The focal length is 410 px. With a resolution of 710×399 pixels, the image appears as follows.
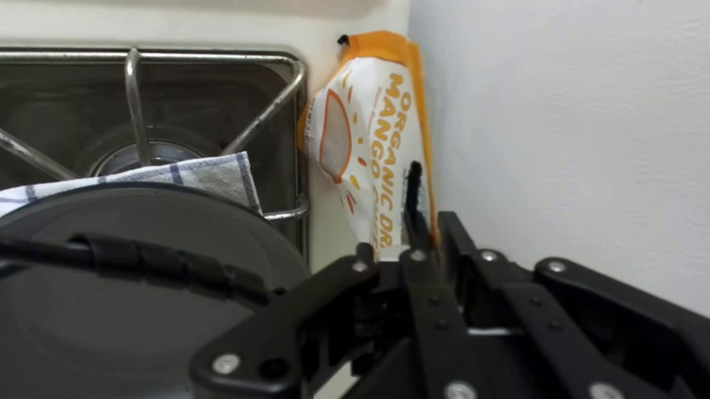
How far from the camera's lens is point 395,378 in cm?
8.2

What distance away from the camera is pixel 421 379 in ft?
0.237

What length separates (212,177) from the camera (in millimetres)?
258

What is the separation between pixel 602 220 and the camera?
20.6cm

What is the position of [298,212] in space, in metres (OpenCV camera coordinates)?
(-0.046, 0.009, 0.320)

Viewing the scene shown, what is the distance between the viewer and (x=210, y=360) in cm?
8.4

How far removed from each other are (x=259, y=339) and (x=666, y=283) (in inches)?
7.30

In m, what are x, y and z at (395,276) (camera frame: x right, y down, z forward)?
(0.011, 0.022, 0.121)

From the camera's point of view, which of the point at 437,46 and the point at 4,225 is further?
the point at 437,46

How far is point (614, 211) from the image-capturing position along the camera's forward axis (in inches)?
7.85

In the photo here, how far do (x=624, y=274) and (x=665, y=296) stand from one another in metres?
0.020

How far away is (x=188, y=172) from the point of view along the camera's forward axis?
25.2cm

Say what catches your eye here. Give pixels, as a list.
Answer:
- packet (376, 135)

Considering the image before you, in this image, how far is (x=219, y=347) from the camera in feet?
0.288

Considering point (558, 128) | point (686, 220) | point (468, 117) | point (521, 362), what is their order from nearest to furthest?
point (521, 362), point (686, 220), point (558, 128), point (468, 117)

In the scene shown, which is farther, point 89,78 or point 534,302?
point 89,78

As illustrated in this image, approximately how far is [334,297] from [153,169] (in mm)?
186

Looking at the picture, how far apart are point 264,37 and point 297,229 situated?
0.152 m
